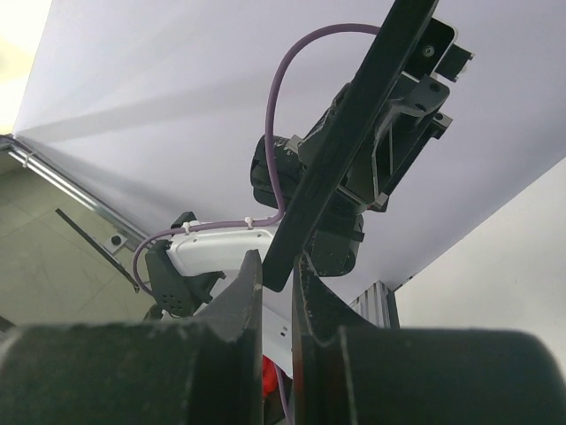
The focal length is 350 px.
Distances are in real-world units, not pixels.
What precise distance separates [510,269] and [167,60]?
2.353 feet

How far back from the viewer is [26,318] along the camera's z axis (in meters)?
2.37

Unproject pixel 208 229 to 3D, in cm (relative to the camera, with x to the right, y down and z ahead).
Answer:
(-9.4, 1.6, 43.1)

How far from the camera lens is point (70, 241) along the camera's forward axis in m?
2.93

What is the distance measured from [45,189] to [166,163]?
10.032ft

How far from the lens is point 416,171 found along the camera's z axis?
0.71m

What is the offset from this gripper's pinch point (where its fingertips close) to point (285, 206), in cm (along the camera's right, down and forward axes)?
(0.3, -2.7, 18.1)

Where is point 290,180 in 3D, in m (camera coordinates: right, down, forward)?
(0.006, -0.033, 0.313)

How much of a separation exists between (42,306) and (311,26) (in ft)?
9.07

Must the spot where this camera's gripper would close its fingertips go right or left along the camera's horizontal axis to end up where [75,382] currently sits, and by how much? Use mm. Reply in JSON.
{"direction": "left", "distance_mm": 17}

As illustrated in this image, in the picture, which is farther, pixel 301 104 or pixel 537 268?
pixel 301 104

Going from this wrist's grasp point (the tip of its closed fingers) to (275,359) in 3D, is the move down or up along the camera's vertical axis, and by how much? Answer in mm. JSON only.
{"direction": "down", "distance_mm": 192}

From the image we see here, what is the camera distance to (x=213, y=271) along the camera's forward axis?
457 mm

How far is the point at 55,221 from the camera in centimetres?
298.8

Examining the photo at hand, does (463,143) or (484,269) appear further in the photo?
(463,143)

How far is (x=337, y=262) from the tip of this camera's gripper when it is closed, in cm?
19.8

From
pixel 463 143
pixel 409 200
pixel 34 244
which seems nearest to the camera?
pixel 463 143

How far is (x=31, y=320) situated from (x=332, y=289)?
8.063 feet

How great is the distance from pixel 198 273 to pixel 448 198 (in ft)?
1.79

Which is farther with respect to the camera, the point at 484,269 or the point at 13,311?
the point at 13,311

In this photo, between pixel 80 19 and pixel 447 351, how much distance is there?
873mm

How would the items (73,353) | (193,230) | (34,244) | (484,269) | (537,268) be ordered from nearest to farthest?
(73,353) < (193,230) < (537,268) < (484,269) < (34,244)

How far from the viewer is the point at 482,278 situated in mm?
555

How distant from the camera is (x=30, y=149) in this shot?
845mm

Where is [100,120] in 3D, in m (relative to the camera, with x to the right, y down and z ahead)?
(-0.416, -0.218, 0.776)

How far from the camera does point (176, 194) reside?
83.1 centimetres

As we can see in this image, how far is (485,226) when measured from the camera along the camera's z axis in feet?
2.05
